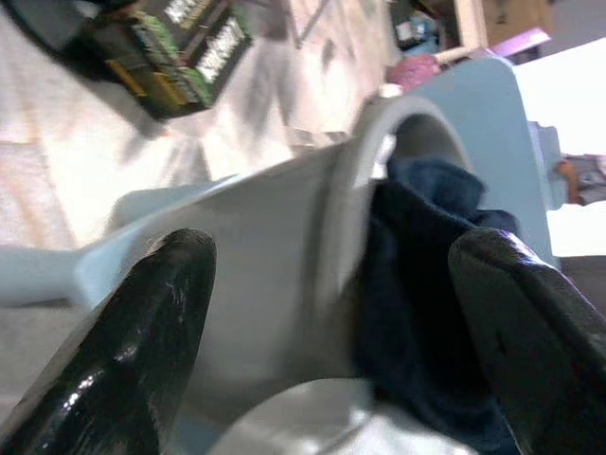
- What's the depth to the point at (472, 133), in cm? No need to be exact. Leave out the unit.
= 41
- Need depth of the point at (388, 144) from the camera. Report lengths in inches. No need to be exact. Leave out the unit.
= 10
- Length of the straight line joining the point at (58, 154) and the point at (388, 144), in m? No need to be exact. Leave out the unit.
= 0.64
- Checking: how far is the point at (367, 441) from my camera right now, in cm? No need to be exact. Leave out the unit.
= 16
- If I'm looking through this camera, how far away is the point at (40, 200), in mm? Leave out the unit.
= 620
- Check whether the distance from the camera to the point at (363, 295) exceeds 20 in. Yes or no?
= no
